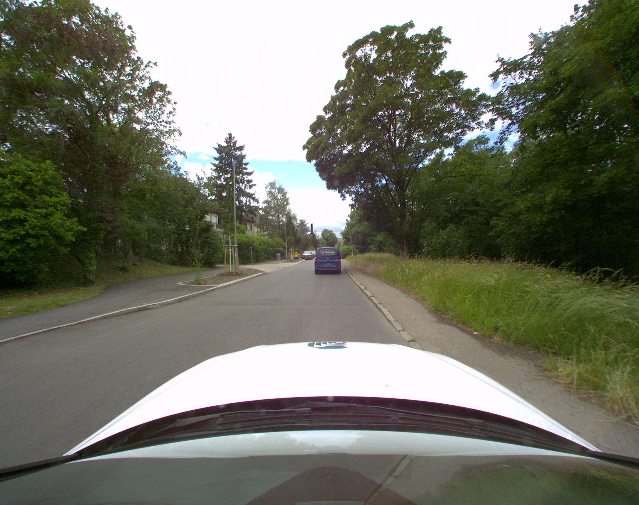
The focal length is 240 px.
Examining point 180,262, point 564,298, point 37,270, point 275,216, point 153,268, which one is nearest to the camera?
point 564,298

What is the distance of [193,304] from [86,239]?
273 inches

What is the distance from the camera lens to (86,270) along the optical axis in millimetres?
9900

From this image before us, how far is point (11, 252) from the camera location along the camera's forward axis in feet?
23.5

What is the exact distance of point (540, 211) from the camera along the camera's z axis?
9.78 metres

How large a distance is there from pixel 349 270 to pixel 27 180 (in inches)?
639

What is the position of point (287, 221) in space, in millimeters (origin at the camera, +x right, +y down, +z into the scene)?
(-7750, -6060, 50124)

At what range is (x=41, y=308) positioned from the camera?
20.7 ft

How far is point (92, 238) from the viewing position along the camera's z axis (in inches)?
394

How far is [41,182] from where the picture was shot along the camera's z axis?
7.69m

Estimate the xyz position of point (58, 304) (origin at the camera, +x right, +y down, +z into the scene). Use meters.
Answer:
(-7.47, 1.47, 6.73)

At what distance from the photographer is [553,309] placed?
388 cm

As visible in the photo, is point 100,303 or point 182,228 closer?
point 100,303

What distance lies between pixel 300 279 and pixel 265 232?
51.7m

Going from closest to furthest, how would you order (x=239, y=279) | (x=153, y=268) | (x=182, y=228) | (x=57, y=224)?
(x=57, y=224)
(x=239, y=279)
(x=153, y=268)
(x=182, y=228)

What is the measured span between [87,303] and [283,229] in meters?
39.9

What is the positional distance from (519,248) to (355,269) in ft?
36.2

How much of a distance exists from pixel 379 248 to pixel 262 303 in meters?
39.9

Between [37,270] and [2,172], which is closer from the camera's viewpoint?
[2,172]

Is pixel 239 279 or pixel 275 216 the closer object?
pixel 239 279

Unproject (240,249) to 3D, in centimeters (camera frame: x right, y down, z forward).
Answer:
(-1019, -19, 2922)

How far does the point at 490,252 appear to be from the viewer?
21.2 m

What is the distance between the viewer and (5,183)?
681cm
